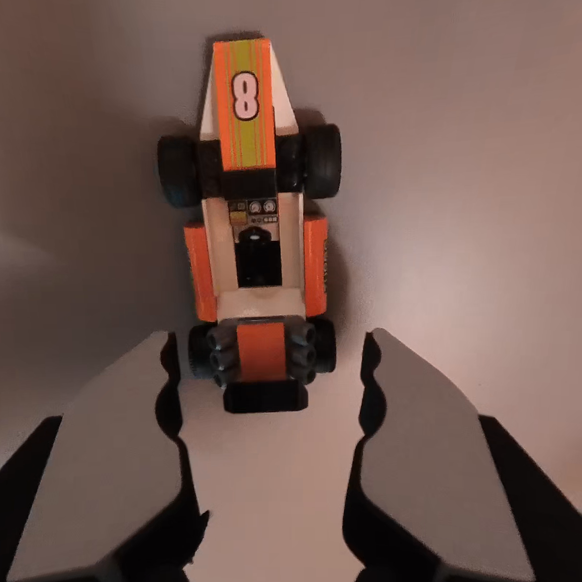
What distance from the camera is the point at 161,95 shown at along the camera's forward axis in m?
0.138

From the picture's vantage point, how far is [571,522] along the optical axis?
0.064 meters

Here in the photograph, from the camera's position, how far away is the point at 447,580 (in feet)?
0.180

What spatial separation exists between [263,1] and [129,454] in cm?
13.0

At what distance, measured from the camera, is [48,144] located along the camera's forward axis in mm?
141

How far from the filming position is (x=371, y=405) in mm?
102

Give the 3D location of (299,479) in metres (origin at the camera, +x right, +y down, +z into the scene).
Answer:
(0.004, 0.097, 0.190)

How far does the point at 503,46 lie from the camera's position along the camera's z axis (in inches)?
5.42

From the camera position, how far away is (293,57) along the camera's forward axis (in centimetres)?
13.6

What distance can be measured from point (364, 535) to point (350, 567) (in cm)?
18.9

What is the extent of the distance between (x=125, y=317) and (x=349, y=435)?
0.113 metres

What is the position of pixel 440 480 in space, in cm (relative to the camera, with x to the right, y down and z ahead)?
(2.8, 3.6, 7.1)

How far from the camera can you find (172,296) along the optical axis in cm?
15.8

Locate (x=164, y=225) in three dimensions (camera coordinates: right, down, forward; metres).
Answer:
(-0.047, -0.022, 0.150)

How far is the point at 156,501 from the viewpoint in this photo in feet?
0.211
